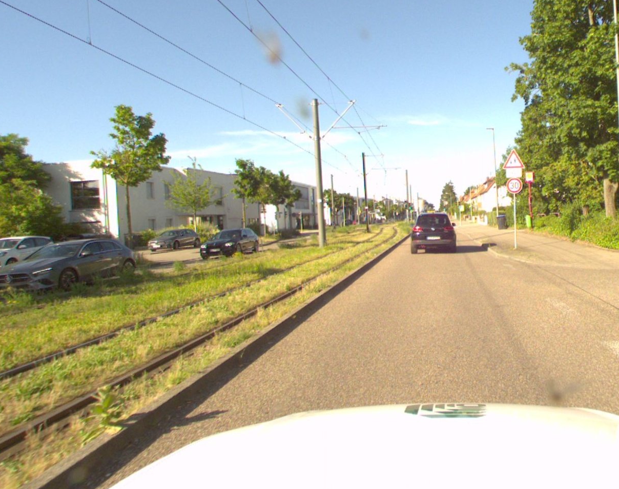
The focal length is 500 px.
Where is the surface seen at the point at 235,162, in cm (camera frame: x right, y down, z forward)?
(-497, -607, 3947)

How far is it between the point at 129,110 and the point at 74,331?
18.9 m

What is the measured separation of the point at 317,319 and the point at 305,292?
8.01ft

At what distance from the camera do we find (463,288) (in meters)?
9.95

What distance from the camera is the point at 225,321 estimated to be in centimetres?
817

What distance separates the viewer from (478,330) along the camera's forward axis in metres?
6.34

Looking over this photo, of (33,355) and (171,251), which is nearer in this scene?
(33,355)

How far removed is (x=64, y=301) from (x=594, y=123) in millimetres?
16276

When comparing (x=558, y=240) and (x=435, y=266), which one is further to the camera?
(x=558, y=240)

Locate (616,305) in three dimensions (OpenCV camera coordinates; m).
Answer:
(4.90, 1.01, 7.11)

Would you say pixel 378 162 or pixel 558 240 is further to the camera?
pixel 378 162

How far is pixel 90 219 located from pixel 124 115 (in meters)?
24.5

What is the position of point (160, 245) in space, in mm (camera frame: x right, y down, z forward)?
(-9412, -52, 37381)

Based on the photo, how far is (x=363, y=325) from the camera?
7.20 metres

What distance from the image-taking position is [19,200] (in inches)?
1625

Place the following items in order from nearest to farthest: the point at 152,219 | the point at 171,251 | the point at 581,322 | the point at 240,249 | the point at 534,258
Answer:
1. the point at 581,322
2. the point at 534,258
3. the point at 240,249
4. the point at 171,251
5. the point at 152,219

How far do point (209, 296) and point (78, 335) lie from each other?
138 inches

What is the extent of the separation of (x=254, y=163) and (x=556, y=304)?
111 ft

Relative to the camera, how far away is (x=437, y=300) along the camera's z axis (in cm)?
878

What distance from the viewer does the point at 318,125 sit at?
24373 millimetres

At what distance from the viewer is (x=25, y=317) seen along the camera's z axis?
10.6 meters

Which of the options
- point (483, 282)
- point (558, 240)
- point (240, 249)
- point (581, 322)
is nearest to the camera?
point (581, 322)

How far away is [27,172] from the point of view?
4568 centimetres
